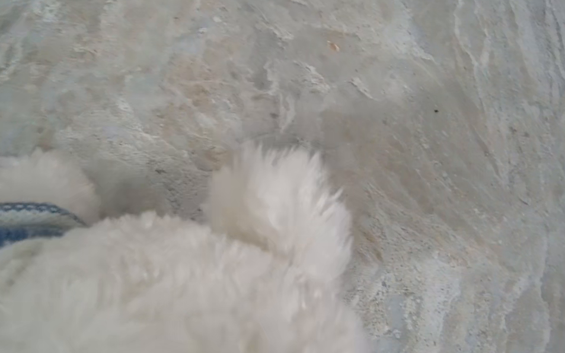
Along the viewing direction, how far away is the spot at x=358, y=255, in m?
0.25 m
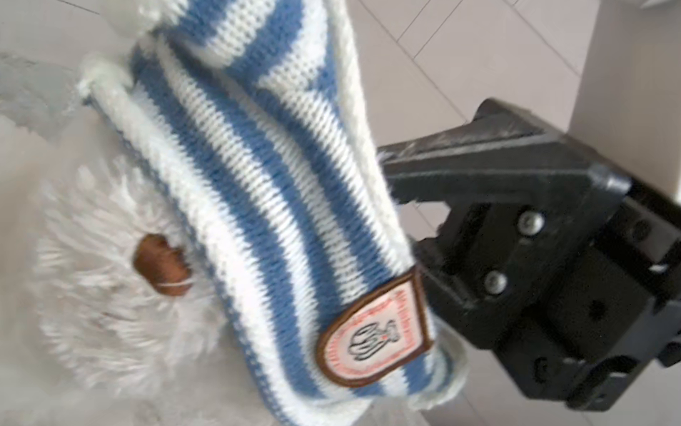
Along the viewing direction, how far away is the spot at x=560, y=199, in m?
0.15 m
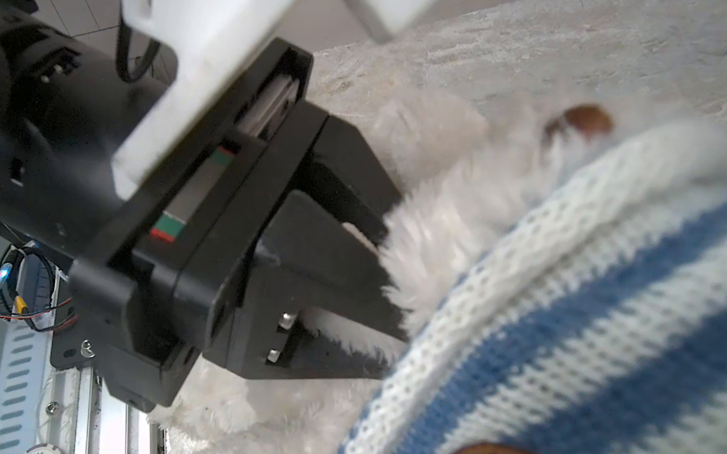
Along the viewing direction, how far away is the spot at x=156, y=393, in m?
0.10 m
